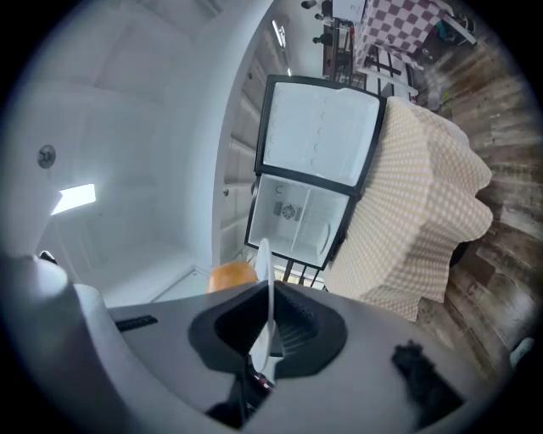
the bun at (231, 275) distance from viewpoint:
4.6 inches
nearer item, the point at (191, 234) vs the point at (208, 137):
the point at (208, 137)
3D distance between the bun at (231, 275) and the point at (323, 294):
3.4 inches
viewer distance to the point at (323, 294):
3.1 inches
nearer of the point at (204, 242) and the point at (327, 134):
the point at (327, 134)
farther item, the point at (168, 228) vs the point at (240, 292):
the point at (168, 228)
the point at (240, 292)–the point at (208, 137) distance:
74.3 inches
